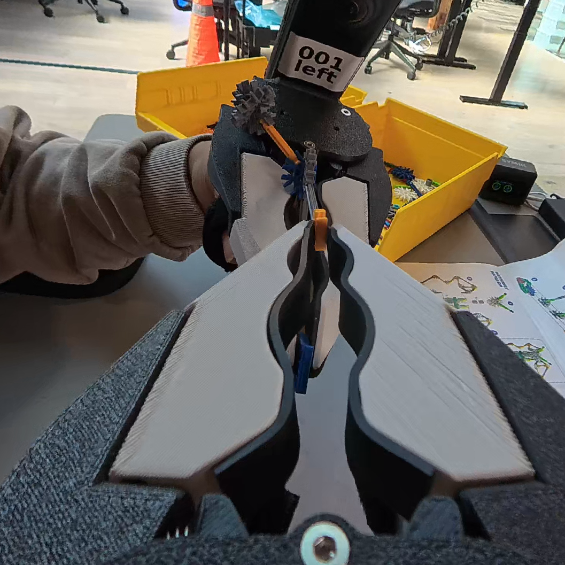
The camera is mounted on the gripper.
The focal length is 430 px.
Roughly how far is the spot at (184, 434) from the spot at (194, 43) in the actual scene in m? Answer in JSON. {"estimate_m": 2.942}
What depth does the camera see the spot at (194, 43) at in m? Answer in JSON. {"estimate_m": 2.584}
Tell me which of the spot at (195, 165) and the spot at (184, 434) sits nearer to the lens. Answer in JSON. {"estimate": "spot at (184, 434)"}
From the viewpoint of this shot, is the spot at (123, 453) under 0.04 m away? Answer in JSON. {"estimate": false}
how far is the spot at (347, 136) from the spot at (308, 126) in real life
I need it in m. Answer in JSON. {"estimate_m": 0.022}
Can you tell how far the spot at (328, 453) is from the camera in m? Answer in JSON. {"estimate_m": 0.339}
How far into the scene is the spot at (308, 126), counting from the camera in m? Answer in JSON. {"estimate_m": 0.218}
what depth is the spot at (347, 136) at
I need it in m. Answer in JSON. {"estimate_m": 0.223}
